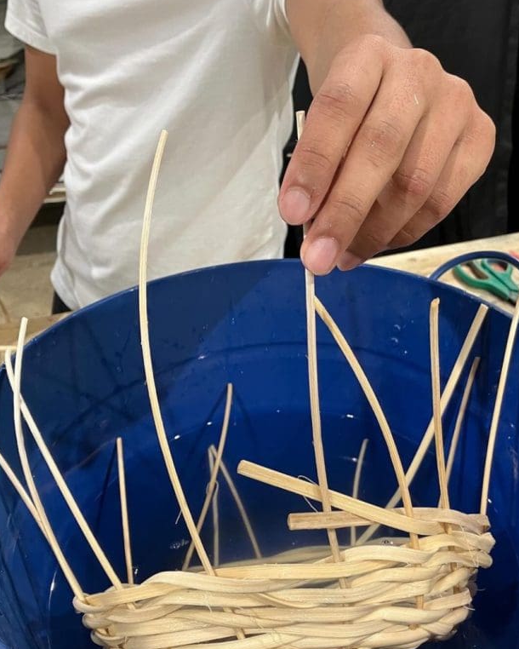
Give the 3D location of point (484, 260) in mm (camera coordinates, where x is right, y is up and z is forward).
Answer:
(240, 68, 709)

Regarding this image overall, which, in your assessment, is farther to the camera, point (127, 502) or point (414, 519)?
point (127, 502)

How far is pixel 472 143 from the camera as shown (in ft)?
1.14

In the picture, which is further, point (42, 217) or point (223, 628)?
point (42, 217)

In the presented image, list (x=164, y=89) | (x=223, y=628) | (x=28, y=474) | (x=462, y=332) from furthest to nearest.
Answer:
(x=164, y=89) → (x=462, y=332) → (x=28, y=474) → (x=223, y=628)

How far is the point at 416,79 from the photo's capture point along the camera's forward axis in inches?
12.8

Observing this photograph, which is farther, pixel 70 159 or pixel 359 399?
pixel 70 159

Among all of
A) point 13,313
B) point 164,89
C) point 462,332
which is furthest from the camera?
point 13,313

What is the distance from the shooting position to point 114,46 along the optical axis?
66 centimetres

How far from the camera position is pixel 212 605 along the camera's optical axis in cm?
31

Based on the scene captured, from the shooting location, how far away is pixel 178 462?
1.67ft

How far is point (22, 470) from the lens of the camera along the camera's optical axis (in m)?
0.43

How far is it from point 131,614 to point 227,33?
0.51m

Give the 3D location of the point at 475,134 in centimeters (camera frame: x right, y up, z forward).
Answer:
(11, 10, 35)

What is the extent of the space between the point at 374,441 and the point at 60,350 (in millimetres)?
244

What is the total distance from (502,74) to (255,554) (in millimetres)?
954

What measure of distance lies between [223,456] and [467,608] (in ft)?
0.71

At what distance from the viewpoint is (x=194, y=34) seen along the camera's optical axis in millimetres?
631

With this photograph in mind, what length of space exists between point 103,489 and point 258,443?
0.12 meters

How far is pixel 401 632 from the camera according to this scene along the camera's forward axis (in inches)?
12.5

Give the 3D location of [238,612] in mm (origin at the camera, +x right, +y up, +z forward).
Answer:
(-10, -135, 310)

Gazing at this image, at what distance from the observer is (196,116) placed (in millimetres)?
658

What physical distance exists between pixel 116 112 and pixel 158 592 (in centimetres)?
51
